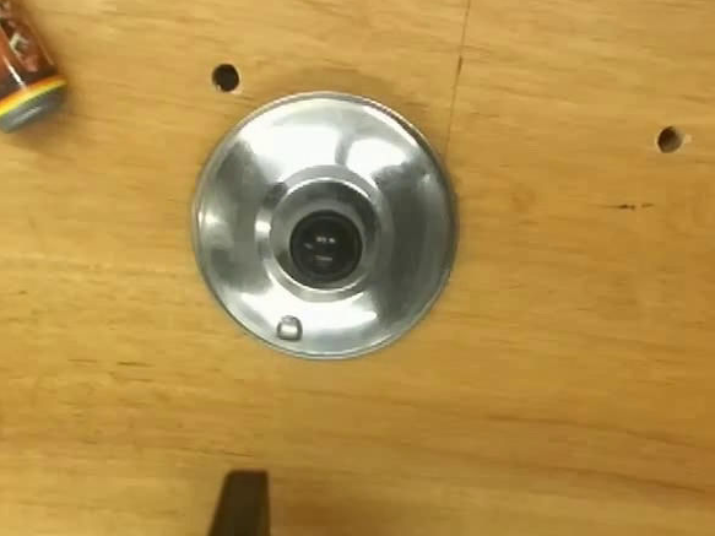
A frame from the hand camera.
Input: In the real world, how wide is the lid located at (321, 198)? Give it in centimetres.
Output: 9.4 centimeters
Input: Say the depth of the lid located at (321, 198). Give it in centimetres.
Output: 31.1 centimeters
